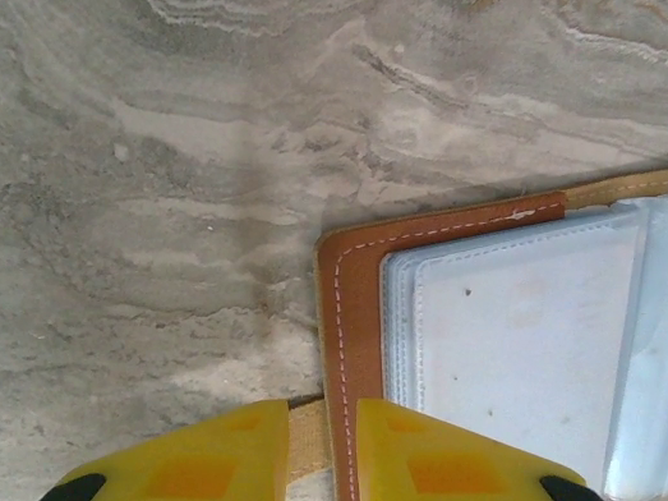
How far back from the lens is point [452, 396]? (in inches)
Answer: I'd estimate 4.5 inches.
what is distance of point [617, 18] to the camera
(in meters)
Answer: I'd estimate 0.105 meters.
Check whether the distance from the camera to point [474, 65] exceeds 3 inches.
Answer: yes
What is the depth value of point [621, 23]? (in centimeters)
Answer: The depth is 10.6 centimeters.
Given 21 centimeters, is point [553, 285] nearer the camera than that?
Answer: yes
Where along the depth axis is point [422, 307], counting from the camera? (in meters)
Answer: Point [422, 307] sits about 0.103 meters away.
